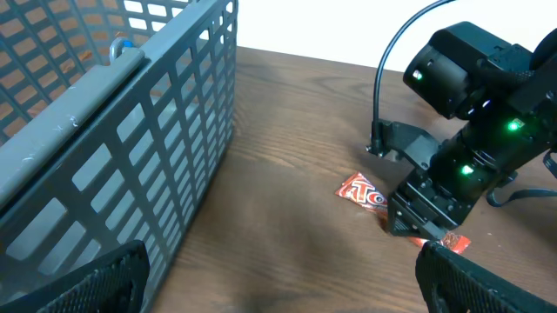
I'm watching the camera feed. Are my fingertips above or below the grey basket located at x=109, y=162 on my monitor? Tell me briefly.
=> The fingertips appear below the grey basket located at x=109, y=162 in the image.
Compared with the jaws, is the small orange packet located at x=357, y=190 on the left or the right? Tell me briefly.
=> Right, that's it.
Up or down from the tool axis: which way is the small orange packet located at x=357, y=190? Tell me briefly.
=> Go down.
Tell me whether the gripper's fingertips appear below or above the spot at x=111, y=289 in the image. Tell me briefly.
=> The gripper's fingertips appear above the spot at x=111, y=289 in the image.
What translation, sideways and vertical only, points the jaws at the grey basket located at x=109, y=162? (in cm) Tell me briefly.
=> Roughly 9.3 cm left and 0.2 cm up.
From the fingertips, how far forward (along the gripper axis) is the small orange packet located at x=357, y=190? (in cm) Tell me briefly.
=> It's 28.4 cm.
